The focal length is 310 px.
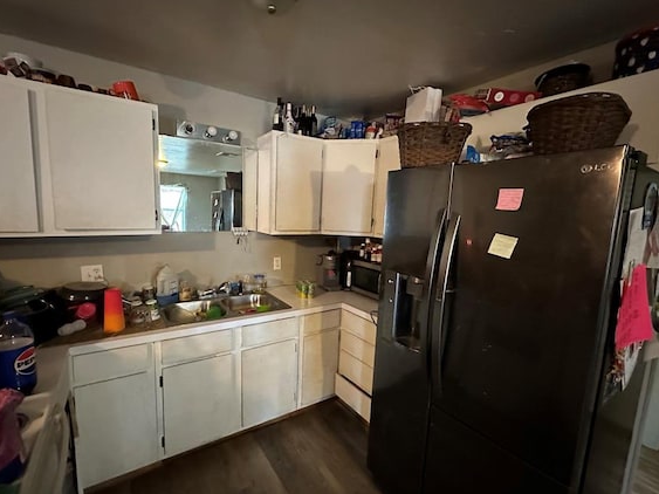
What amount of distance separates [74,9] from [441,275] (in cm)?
193

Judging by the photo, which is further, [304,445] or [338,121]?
[338,121]

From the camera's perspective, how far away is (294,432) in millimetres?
2067

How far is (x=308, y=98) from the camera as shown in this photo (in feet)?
7.47

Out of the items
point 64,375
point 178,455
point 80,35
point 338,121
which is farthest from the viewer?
point 338,121

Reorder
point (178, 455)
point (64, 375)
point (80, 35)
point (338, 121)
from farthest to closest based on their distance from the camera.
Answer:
1. point (338, 121)
2. point (178, 455)
3. point (80, 35)
4. point (64, 375)

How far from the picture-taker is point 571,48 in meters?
1.59

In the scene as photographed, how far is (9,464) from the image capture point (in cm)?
58

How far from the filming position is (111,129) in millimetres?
1525

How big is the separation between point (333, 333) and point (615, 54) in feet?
6.92

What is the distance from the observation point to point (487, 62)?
5.70ft

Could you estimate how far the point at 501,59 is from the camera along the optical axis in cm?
170

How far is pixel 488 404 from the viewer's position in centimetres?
113

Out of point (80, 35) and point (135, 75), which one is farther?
point (135, 75)

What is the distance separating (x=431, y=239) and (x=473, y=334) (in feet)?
1.30

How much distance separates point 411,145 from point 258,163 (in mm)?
1198

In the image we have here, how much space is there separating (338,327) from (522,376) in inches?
55.0

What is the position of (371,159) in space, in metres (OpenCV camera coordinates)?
(0.29, -0.61, 2.20)

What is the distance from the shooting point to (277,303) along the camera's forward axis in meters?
2.16

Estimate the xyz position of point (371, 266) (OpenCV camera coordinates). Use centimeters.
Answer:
(32, 15, 236)

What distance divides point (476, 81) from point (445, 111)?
342 millimetres

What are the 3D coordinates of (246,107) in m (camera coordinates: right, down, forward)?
(-0.62, -1.02, 2.23)

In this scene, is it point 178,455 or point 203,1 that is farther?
point 178,455
